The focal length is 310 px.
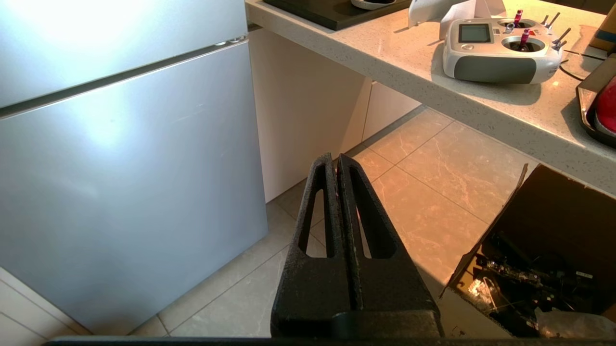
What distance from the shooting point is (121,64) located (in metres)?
0.546

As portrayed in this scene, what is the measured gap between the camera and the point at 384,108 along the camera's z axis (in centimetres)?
146.5

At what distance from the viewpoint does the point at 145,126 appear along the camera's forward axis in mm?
635

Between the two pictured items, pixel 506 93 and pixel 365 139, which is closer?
pixel 506 93

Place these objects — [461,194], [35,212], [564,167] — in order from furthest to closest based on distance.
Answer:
[461,194], [35,212], [564,167]

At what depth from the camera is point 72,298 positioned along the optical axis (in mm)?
737

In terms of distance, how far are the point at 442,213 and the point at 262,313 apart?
83.9 centimetres

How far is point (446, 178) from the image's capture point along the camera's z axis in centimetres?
145.8

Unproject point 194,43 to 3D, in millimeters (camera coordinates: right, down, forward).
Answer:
(-229, -261, 613)

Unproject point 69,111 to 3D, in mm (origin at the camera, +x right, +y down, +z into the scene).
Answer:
(-412, -109, 527)

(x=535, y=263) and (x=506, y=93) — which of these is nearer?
(x=506, y=93)

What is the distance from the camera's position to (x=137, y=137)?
2.086ft

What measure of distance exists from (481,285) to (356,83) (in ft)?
2.840

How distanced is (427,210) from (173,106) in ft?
3.566

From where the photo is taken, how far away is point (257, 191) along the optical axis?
3.338 feet

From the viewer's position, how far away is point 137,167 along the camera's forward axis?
0.672 meters

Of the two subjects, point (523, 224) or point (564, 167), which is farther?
point (523, 224)

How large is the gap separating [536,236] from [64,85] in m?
1.375

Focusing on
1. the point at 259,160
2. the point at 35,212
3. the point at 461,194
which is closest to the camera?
the point at 35,212

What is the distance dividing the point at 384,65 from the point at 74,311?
2.990 ft

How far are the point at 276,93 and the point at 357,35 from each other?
15.89 inches

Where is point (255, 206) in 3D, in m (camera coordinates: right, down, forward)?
(-0.182, 0.110, 1.051)

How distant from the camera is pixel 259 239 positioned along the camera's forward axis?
1184 millimetres
